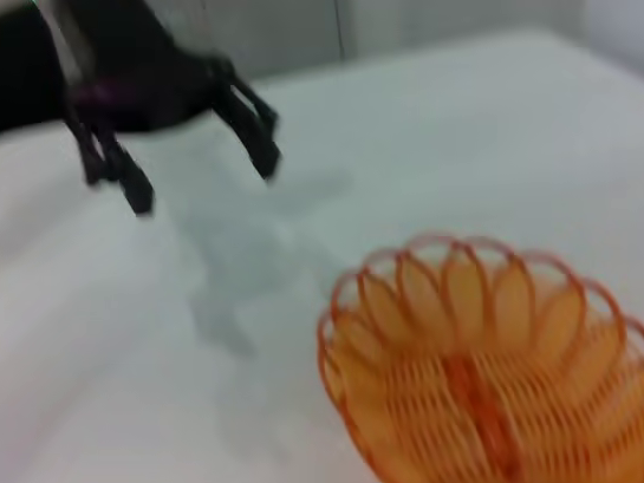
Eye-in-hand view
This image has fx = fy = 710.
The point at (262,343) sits 16.2 in from the camera.
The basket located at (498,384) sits 11.9 in from the camera.
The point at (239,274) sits 18.5 in from the camera.
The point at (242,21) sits 66.0 in from the camera.
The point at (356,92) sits 28.0 in from the camera.
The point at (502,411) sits 11.4 in from the camera.
